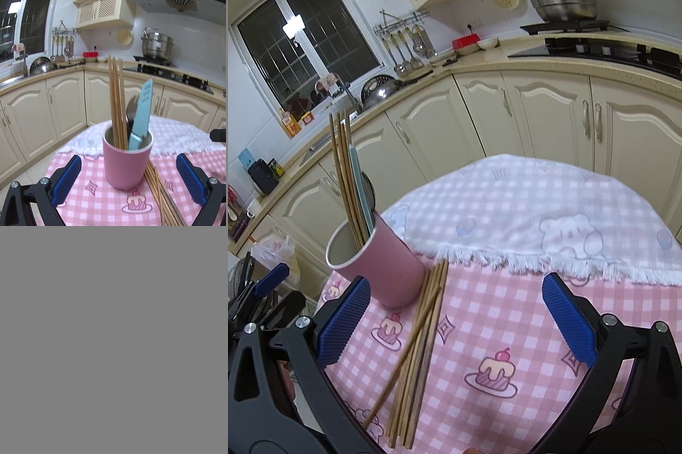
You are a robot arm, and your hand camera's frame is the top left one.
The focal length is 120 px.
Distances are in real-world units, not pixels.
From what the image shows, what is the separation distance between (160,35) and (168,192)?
3.536 feet

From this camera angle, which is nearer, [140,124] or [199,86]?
[140,124]

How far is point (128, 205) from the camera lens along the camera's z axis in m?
0.171

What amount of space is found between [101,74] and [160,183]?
101.4cm

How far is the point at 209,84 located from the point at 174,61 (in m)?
0.469

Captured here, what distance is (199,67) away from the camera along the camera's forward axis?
96.5cm

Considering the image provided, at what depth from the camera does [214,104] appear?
0.567 m

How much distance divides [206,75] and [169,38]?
22.10 inches

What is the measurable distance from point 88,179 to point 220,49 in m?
1.470

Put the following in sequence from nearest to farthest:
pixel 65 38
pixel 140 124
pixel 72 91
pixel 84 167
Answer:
pixel 140 124
pixel 84 167
pixel 72 91
pixel 65 38

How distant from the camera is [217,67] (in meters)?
0.828

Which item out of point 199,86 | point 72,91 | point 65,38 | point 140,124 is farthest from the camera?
point 65,38

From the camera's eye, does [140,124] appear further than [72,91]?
No

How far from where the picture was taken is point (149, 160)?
262mm

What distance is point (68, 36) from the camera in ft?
4.461

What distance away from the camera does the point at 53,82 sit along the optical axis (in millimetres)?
950

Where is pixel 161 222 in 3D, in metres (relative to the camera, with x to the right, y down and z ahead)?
(0.077, 0.189, 0.131)

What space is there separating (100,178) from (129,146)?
95 millimetres

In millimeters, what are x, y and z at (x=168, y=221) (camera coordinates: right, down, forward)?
(89, 187, 127)

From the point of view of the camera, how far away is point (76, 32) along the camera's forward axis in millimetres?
1422

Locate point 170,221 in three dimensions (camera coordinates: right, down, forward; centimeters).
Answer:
(9.3, 18.7, 12.7)

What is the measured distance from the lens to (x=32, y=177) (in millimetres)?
838

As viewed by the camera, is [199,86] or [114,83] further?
[199,86]
